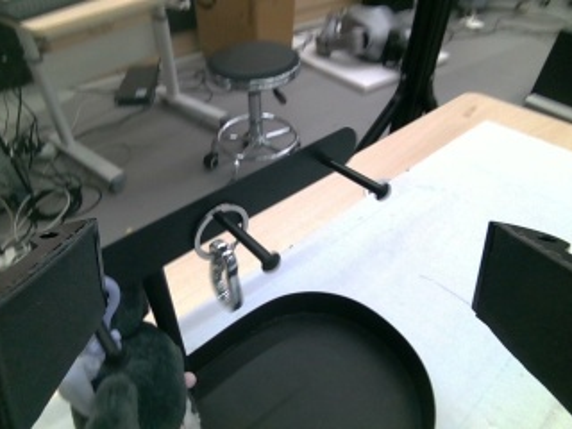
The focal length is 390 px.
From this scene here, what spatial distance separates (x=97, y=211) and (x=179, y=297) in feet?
3.82

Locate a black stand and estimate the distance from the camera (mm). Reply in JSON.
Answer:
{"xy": [167, 242], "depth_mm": 161}

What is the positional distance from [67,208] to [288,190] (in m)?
1.40

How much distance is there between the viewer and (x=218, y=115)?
177.9 centimetres

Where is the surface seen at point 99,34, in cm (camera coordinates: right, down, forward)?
(-76.6, -73.8, 150.9)

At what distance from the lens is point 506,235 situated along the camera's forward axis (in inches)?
3.46

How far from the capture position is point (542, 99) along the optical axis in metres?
2.06

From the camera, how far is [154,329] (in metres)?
0.20

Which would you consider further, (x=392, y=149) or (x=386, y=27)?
(x=386, y=27)

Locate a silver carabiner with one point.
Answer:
(224, 269)

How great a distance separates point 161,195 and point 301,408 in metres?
1.28

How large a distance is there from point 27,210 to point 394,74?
75.90 inches

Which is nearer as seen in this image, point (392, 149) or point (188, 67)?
point (392, 149)

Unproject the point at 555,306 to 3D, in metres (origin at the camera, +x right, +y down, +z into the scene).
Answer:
(0.049, 0.017, 0.076)

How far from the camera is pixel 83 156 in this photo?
1524mm

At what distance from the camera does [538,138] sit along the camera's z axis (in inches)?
24.03

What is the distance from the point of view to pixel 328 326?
1.110ft

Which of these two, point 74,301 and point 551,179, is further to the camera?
point 551,179

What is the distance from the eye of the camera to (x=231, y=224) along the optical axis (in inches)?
6.57
